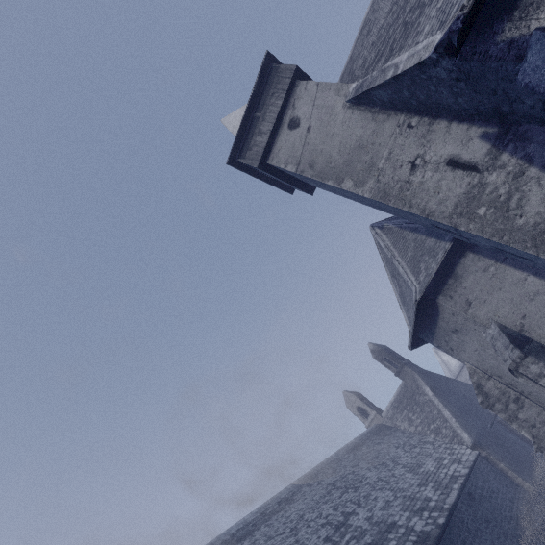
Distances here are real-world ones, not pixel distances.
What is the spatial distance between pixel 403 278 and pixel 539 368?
208 inches

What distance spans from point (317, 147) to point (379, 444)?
21.4 m

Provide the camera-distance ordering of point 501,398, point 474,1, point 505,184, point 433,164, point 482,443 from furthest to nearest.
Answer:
point 482,443 → point 501,398 → point 433,164 → point 505,184 → point 474,1

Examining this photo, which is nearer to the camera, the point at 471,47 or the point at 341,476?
the point at 471,47

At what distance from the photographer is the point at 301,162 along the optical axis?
11.0 m

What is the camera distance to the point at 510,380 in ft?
37.4

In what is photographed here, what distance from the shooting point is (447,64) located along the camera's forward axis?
583 cm

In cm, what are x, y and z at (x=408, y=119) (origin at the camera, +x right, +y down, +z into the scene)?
(370, -414, 856)

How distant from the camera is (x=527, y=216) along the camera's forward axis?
670 cm

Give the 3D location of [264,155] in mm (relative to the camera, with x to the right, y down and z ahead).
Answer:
(-300, -4559, 12062)

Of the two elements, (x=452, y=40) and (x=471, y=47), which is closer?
(x=452, y=40)

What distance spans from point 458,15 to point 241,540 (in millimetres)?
19274

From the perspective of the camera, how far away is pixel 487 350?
1123cm

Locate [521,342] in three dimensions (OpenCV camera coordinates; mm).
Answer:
(7484, 2115, 9458)

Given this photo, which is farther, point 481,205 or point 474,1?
point 481,205

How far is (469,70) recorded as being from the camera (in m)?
5.74

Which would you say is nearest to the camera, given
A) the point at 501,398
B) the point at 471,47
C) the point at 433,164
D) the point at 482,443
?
the point at 471,47

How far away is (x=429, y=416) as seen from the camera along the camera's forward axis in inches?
890

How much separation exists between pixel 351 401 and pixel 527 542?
17876mm

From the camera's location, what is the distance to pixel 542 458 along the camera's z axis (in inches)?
703

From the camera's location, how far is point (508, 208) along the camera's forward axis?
692 centimetres

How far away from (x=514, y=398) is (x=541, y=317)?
12.5 ft

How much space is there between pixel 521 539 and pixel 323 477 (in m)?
9.53
